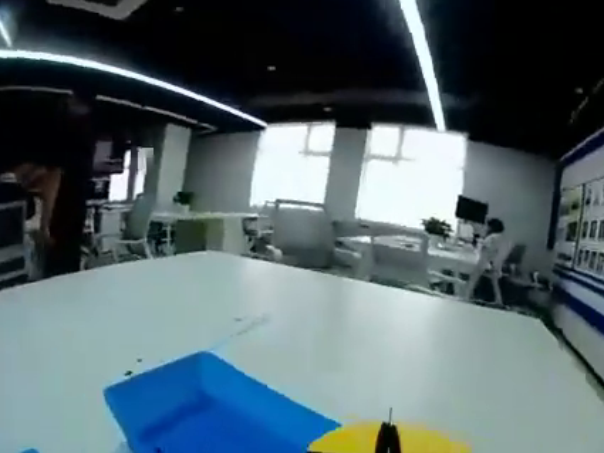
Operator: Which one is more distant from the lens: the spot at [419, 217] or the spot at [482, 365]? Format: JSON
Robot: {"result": "spot at [419, 217]"}
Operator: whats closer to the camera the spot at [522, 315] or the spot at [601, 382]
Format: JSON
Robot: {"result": "spot at [522, 315]"}
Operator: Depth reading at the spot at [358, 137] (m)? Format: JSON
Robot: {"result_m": 4.79}
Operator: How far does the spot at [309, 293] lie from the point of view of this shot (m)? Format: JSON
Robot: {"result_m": 0.70}
